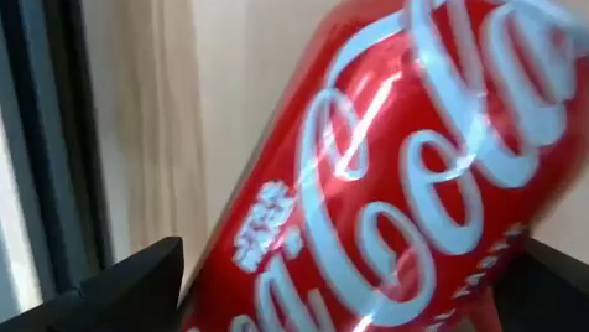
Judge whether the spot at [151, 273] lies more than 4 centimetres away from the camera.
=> yes
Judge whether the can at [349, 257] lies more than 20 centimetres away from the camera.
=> no
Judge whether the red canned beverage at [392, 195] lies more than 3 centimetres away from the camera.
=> yes
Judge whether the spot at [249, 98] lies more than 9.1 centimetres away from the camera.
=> yes
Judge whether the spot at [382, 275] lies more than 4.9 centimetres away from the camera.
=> yes
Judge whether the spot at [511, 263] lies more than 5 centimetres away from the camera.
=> yes
